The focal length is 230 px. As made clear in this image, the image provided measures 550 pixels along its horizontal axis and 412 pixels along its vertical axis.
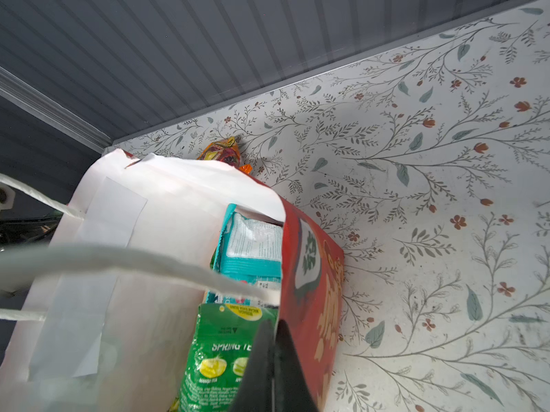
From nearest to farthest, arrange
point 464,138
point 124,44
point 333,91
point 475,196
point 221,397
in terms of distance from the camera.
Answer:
point 221,397 < point 475,196 < point 464,138 < point 333,91 < point 124,44

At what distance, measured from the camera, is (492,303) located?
257 mm

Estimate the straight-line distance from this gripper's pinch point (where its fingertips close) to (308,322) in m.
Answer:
0.04

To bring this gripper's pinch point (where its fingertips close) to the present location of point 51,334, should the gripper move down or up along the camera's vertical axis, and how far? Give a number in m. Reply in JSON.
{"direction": "down", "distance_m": 0.047}

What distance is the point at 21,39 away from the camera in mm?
495

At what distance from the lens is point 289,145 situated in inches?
17.72

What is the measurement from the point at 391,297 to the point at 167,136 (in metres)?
0.63

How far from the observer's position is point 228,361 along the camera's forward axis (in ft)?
0.43

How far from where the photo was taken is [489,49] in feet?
1.16

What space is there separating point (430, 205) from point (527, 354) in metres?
0.17

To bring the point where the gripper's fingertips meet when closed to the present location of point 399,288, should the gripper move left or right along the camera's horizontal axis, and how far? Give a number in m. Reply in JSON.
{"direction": "right", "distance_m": 0.160}

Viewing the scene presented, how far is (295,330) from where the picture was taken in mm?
107

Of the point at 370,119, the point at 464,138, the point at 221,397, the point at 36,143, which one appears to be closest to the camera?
the point at 221,397

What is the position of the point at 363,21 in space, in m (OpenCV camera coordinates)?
(0.169, -0.330, 0.432)

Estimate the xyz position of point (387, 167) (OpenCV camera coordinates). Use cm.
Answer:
(17.3, -5.6, 35.6)

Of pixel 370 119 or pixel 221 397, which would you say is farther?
pixel 370 119

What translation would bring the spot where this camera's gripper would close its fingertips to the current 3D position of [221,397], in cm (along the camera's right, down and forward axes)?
(-2.7, 4.8, 3.1)

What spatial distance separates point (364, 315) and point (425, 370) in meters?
0.08

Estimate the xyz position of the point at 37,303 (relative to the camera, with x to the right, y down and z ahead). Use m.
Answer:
(-0.184, 0.071, 0.180)

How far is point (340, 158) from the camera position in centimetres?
39.6

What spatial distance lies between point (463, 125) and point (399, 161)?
0.10 meters

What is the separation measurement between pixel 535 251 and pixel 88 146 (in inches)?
41.64

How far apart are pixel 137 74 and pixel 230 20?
0.28 meters

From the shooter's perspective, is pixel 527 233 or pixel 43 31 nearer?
pixel 527 233

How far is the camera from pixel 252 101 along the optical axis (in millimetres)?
542

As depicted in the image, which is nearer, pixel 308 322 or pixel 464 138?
pixel 308 322

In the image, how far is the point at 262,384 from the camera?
64 mm
